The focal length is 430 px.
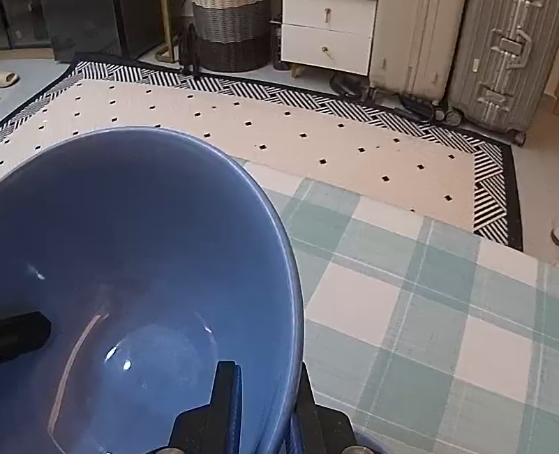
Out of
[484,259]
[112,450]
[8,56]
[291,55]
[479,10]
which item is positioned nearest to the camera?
[112,450]

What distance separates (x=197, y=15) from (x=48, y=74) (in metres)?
0.819

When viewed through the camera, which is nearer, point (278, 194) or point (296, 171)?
point (278, 194)

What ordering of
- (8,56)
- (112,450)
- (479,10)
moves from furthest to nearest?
(8,56), (479,10), (112,450)

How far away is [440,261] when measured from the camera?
42.5 cm

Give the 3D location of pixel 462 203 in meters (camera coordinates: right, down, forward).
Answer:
(0.527, -0.077, 1.160)

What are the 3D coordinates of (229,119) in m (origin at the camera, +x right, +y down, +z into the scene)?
(-0.166, -0.366, 1.416)

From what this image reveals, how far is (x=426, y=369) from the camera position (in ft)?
1.108

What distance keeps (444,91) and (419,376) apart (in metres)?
1.339

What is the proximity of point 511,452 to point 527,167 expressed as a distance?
4.266 feet

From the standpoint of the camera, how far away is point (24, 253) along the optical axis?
0.559 ft

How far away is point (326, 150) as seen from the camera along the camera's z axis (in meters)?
1.301

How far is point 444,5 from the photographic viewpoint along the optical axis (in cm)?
118.8

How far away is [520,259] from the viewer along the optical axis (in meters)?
0.430

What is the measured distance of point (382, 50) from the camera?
1.394m

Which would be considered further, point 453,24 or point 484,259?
point 453,24

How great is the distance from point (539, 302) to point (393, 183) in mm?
840

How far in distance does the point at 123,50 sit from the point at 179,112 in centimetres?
60.3

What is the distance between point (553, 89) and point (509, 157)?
0.667 meters

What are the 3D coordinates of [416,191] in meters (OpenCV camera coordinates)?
(0.393, -0.107, 1.184)

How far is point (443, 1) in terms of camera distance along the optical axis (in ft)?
3.868

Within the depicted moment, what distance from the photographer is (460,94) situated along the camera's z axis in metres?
1.385

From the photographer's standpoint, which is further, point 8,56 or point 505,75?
point 8,56
